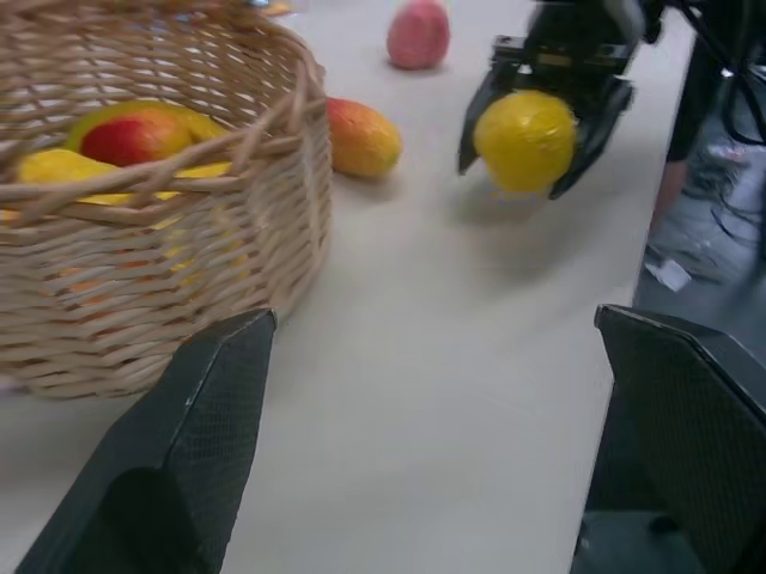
Say the depth of the bumpy yellow toy lemon. Give it in m. A rough figure will do. Digits only. 0.24
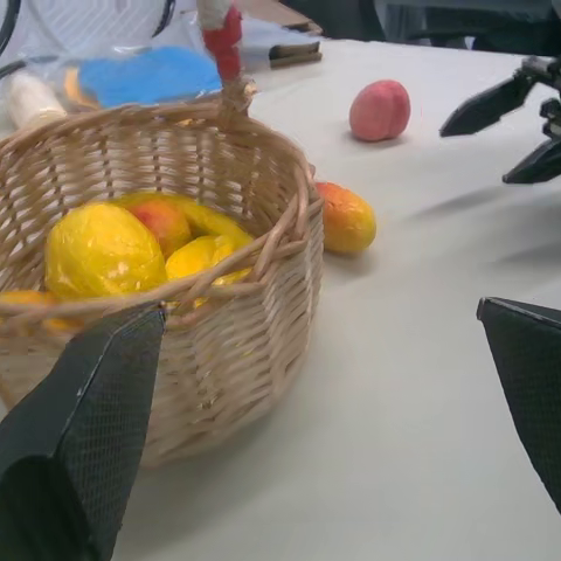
Say the depth of the peach at 381,108. Give it in m. A rough figure will do. Digits only. 0.47
